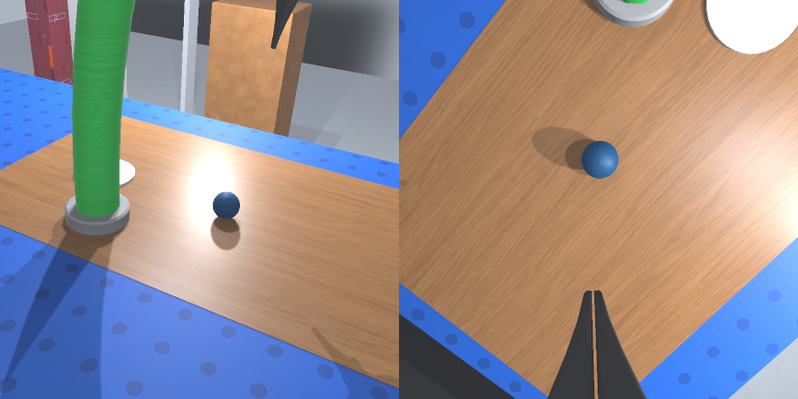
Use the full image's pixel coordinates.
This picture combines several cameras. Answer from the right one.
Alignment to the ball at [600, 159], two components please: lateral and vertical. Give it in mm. right by 11mm and up by 2mm
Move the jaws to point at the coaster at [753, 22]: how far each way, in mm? right by 169mm and up by 131mm
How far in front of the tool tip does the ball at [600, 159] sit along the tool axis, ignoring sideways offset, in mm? around 206mm
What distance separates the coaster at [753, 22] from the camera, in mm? around 318mm
